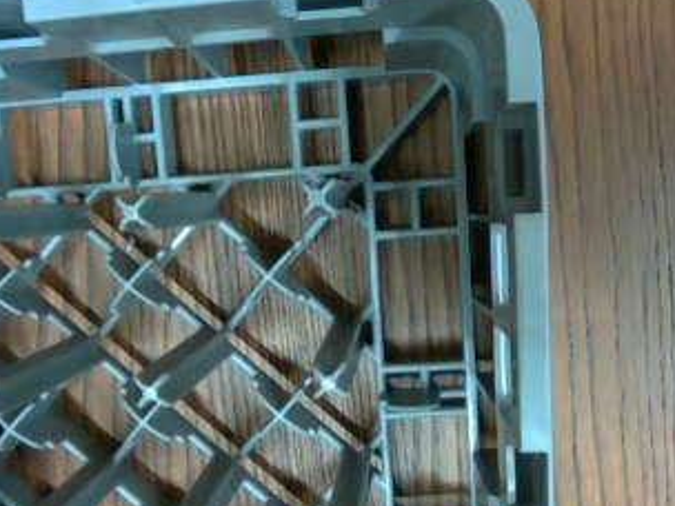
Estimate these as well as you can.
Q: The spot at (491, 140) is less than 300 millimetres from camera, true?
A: yep
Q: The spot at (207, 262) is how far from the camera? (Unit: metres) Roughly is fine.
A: 0.30
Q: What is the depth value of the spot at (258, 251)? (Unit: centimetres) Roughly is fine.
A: 30
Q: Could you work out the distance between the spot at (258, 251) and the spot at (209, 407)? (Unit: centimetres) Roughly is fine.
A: 7
